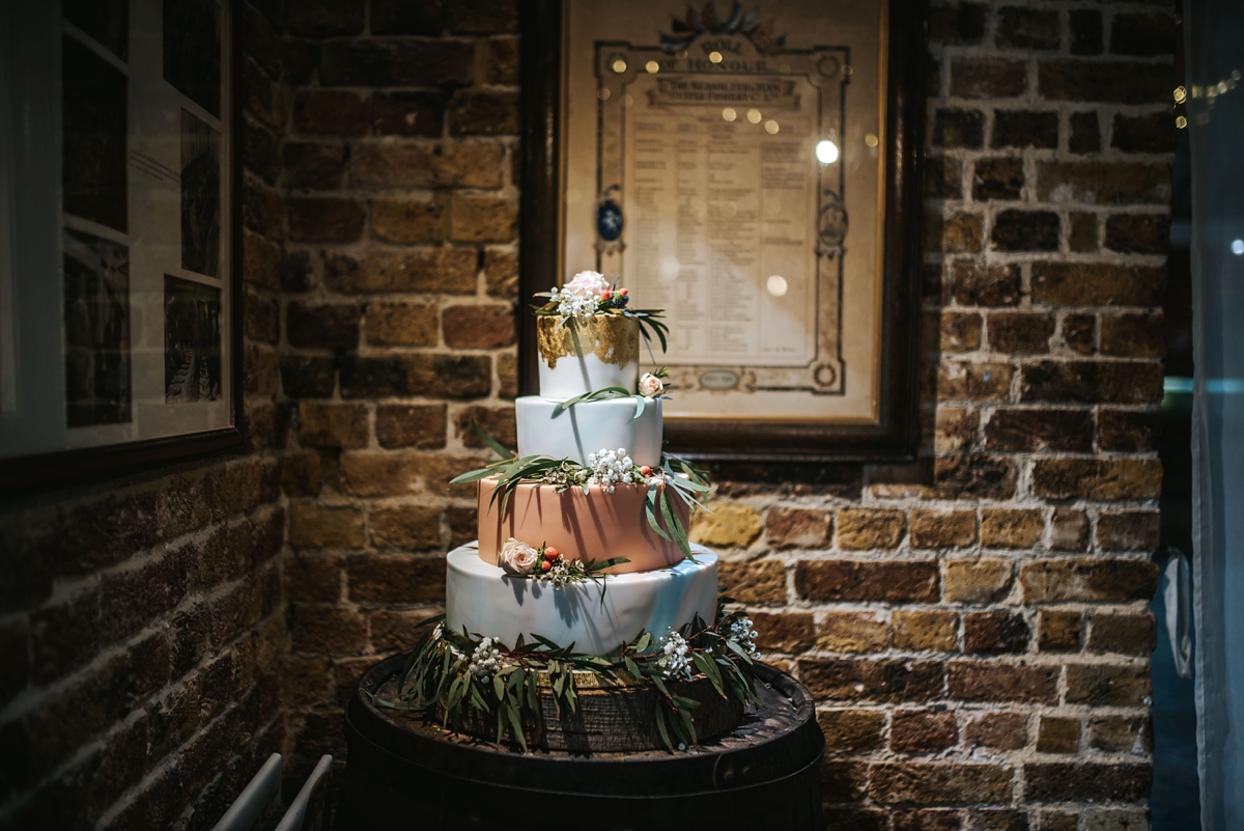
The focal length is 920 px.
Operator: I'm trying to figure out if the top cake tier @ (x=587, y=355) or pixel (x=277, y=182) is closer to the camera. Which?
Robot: top cake tier @ (x=587, y=355)
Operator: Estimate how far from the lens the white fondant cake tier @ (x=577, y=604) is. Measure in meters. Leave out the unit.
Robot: 1.022
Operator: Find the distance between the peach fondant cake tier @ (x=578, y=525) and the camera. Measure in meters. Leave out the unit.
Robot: 1.047
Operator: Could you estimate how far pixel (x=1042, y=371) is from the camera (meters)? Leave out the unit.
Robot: 1.464
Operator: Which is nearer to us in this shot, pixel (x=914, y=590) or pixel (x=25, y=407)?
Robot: pixel (x=25, y=407)
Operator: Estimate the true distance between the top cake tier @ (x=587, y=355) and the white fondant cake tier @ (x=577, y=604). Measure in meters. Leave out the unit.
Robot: 0.295
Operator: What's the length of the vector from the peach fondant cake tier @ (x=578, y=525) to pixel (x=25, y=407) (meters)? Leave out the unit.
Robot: 0.553
